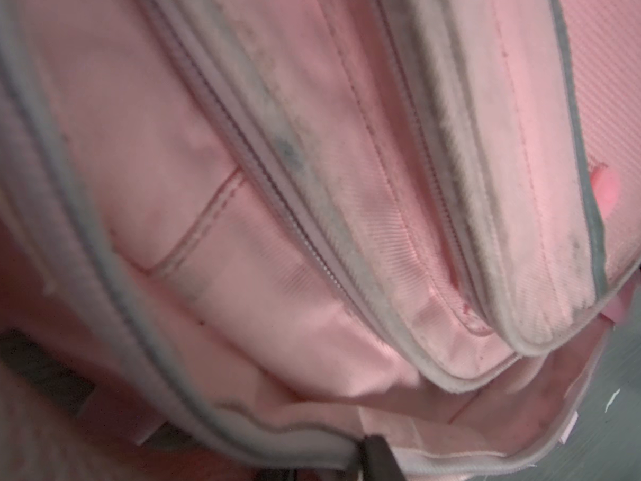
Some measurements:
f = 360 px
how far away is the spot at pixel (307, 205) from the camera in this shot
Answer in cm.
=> Close to 7.7 cm.
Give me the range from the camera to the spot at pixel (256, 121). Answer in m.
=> Estimated at 0.067 m.
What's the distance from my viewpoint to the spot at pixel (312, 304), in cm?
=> That's 8.9 cm.
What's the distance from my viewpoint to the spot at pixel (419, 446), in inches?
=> I'd say 4.0 in.
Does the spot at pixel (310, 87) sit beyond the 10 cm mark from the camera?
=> No
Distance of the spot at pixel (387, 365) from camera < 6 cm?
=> No
